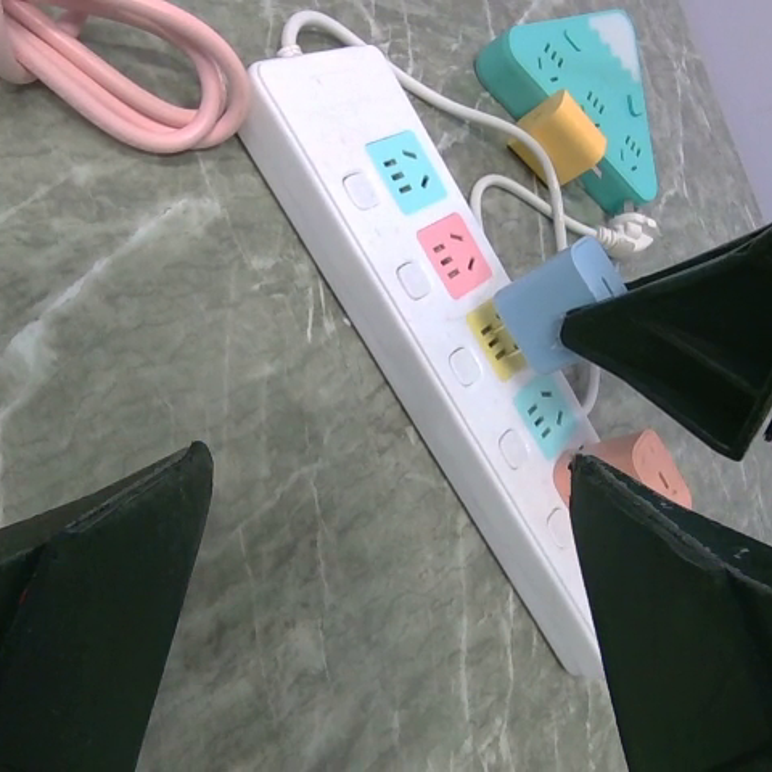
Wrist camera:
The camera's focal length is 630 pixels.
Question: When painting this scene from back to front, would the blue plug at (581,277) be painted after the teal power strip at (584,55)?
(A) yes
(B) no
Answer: A

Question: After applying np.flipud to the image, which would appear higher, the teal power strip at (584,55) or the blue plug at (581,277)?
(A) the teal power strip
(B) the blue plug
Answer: B

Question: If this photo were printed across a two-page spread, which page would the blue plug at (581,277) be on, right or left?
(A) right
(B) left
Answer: A

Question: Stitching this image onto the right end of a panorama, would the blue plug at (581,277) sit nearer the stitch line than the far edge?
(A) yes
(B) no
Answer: B

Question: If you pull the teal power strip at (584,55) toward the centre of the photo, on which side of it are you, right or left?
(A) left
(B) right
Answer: A

